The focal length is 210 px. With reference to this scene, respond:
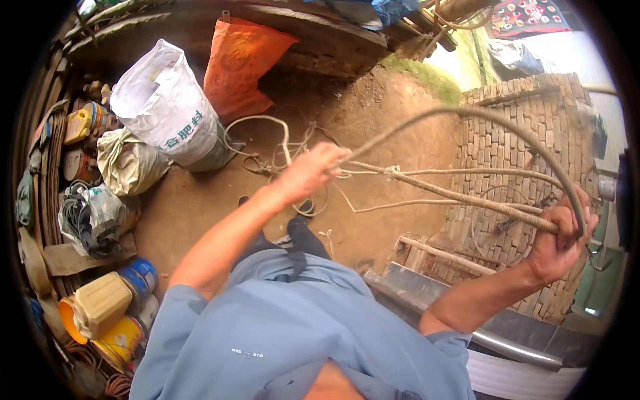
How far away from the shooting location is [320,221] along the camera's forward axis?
142.7 cm

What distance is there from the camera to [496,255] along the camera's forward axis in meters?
1.126

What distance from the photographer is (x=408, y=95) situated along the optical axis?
56.92 inches

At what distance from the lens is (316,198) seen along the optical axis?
1.406 metres

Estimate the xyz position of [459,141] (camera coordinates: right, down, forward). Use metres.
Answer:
(1.340, -0.580, 1.601)

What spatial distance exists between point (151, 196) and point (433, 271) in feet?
8.067

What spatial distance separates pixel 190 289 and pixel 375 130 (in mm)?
1444

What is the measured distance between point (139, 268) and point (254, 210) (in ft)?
4.491

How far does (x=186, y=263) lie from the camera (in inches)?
10.13

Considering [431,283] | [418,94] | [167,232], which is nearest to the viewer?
[167,232]

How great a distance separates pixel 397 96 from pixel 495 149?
963 mm

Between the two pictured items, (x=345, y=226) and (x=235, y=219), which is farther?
(x=345, y=226)

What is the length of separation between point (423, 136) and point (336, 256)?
1235mm

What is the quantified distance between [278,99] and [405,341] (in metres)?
1.422

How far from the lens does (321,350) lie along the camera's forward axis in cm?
19.3

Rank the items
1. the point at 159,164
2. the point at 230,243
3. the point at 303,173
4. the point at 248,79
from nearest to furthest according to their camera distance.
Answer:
the point at 230,243, the point at 303,173, the point at 248,79, the point at 159,164

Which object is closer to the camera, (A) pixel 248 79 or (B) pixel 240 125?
(A) pixel 248 79

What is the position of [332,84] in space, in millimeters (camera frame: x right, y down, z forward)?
(75, -808, 1255)

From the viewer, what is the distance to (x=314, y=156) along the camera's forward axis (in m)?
0.385

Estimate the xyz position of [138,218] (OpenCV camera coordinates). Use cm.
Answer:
(-124.4, 11.6, 96.9)

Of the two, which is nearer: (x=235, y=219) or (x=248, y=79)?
(x=235, y=219)

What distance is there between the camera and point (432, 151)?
5.270ft

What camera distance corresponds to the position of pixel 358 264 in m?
1.569
